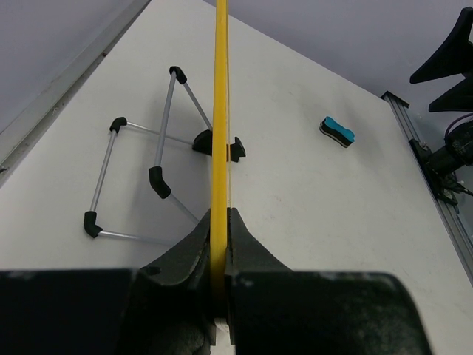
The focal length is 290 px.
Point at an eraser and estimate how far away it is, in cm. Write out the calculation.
Position in the image: (330, 129)
Opposite edges: (321, 122), (352, 142)
Apparent size = sqrt((352 - 321)^2 + (142 - 122)^2) = 37 px
True size ≈ 7.4 cm
Depth = focal length * true size / apparent size = 290 * 7.4 / 37 = 58.0 cm
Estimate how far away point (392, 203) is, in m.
0.551
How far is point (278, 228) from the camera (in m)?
0.383
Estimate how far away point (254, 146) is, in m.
0.463
